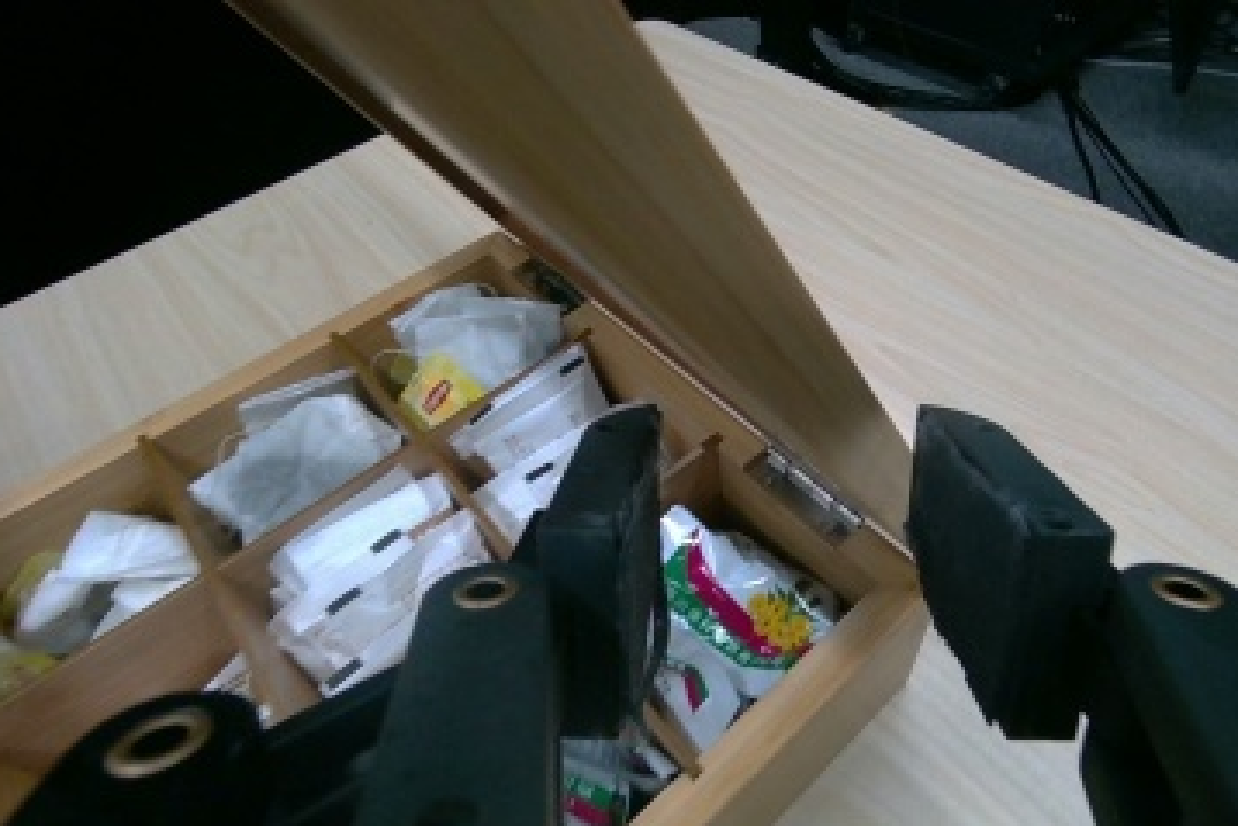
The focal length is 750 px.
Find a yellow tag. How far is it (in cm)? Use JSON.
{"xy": [440, 388], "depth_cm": 27.7}
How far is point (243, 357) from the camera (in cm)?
38.7
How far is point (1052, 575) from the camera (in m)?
0.069
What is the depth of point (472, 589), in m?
0.066
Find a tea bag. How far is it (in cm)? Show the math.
Position in the image: (326, 440)
Endpoints: (215, 511), (369, 412)
Size in pixels = sqrt((369 - 215)**2 + (511 - 412)**2) = 183 px
True size ~ 5.8 cm
Depth = focal length * true size / size in pixels = 750 * 5.8 / 183 = 23.8 cm
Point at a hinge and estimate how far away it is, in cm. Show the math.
Position in the image: (776, 471)
Endpoints: (762, 457), (849, 532)
Size in pixels = sqrt((849 - 762)**2 + (532 - 457)**2) = 115 px
True size ~ 3.5 cm
Depth = focal length * true size / size in pixels = 750 * 3.5 / 115 = 22.8 cm
